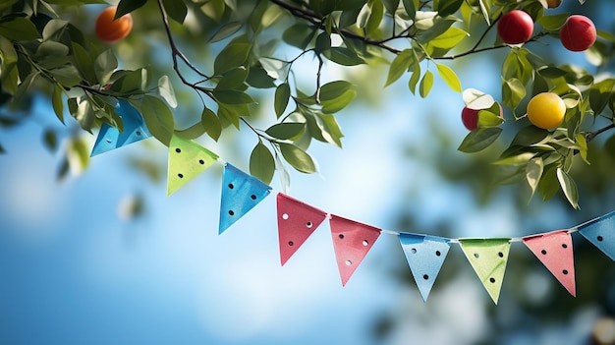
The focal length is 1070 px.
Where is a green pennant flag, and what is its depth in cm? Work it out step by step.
Position in the image: (487, 261)
Edges: (479, 239), (496, 304)
Size in pixels = sqrt((496 - 479)^2 + (304 - 239)^2) = 67 px
True size ≈ 10.5 cm
Distance from the camera = focal length * true size / size in pixels = 1070 * 10.5 / 67 = 167.7 cm
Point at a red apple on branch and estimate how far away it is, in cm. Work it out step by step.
Position in the image: (578, 33)
Edges: (567, 48), (587, 18)
Size in pixels = sqrt((587 - 567)^2 + (48 - 18)^2) = 36 px
True size ≈ 5.6 cm
Distance from the camera = focal length * true size / size in pixels = 1070 * 5.6 / 36 = 166.4 cm
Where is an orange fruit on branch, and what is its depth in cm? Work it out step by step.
Position in the image: (112, 26)
Edges: (95, 28), (132, 24)
Size in pixels = sqrt((132 - 95)^2 + (28 - 24)^2) = 37 px
True size ≈ 6.2 cm
Distance from the camera = focal length * true size / size in pixels = 1070 * 6.2 / 37 = 179.3 cm
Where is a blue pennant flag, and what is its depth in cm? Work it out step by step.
Position in the image: (239, 195)
Edges: (220, 233), (249, 175)
Size in pixels = sqrt((249 - 220)^2 + (233 - 175)^2) = 65 px
True size ≈ 10.1 cm
Distance from the camera = focal length * true size / size in pixels = 1070 * 10.1 / 65 = 166.3 cm
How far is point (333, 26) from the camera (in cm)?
164.2
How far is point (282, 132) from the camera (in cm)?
163.8
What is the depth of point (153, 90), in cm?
157.5
